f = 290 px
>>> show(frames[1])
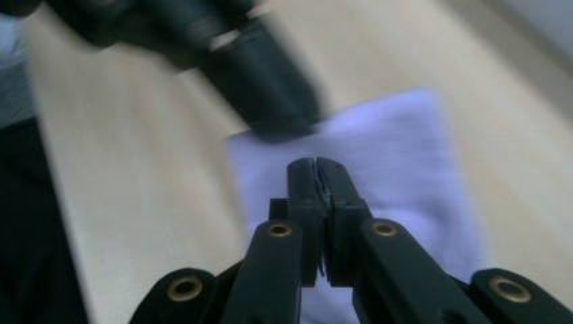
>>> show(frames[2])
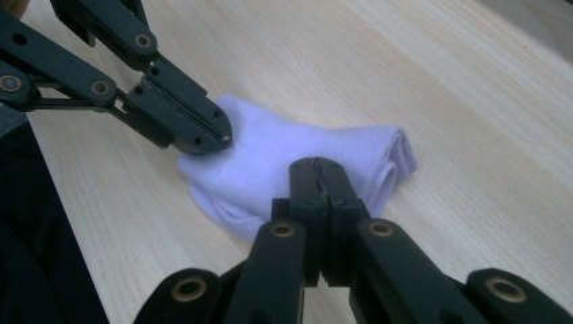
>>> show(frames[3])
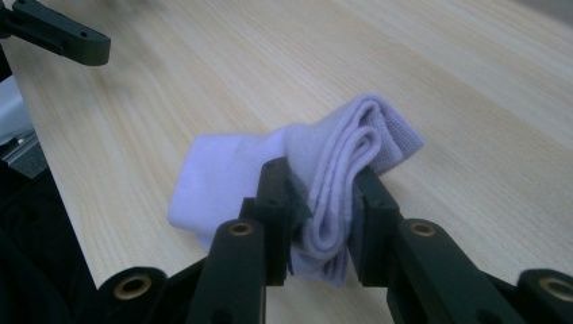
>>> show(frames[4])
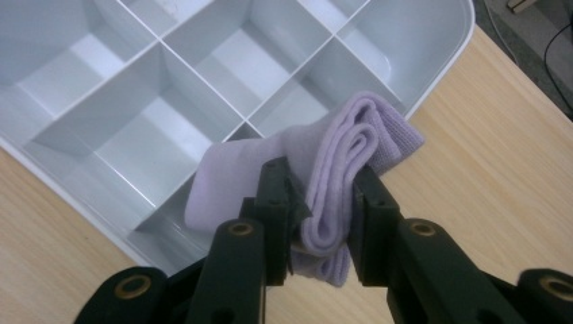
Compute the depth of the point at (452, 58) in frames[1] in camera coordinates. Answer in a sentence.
Along the camera's viewing axis, the point at (452, 58) in frames[1] is 17.1cm out.
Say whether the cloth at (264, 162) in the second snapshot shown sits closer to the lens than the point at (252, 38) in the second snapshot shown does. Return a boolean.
True
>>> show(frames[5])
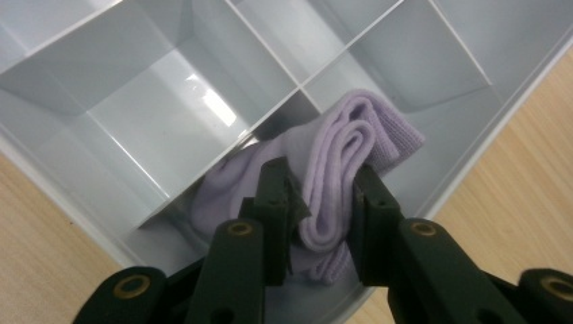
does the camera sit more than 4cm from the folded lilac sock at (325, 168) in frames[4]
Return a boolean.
True
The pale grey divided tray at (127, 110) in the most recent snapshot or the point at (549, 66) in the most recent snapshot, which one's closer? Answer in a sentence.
Between the point at (549, 66) in the most recent snapshot and the pale grey divided tray at (127, 110) in the most recent snapshot, the one that comes first in depth is the point at (549, 66) in the most recent snapshot.
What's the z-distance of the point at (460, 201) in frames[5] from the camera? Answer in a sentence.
In camera coordinates, the point at (460, 201) in frames[5] has a depth of 20.0cm.
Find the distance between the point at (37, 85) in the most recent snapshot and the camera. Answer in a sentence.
The estimated depth of the point at (37, 85) in the most recent snapshot from the camera is 10.2cm.
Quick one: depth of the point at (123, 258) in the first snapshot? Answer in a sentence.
The distance from the camera to the point at (123, 258) in the first snapshot is 12.6cm.
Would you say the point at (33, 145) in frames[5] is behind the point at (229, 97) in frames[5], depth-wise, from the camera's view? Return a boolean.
False
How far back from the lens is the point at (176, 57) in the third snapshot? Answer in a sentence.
The camera is separated from the point at (176, 57) in the third snapshot by 18.5cm.
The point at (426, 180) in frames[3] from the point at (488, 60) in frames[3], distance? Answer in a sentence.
As the crow flies, the point at (426, 180) in frames[3] to the point at (488, 60) in frames[3] is 6.8cm.
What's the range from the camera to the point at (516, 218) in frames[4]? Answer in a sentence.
The point at (516, 218) in frames[4] sits 26.3cm from the camera.
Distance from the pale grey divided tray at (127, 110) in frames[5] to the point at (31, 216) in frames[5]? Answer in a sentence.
Between the point at (31, 216) in frames[5] and the pale grey divided tray at (127, 110) in frames[5], the distance is 6.5cm.
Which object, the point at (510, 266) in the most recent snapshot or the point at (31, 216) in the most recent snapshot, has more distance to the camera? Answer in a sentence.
Depth comparison of the point at (510, 266) in the most recent snapshot and the point at (31, 216) in the most recent snapshot: the farther is the point at (510, 266) in the most recent snapshot.
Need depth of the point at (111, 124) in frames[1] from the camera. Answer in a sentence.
The estimated depth of the point at (111, 124) in frames[1] from the camera is 15.1cm.
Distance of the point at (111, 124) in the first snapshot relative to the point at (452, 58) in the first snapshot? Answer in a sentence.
The estimated distance from the point at (111, 124) in the first snapshot to the point at (452, 58) in the first snapshot is 19.3cm.
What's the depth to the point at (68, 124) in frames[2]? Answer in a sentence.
The point at (68, 124) in frames[2] sits 16.6cm from the camera.
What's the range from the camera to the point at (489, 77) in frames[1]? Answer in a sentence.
From where the picture was taken, the point at (489, 77) in frames[1] is about 16.6cm away.
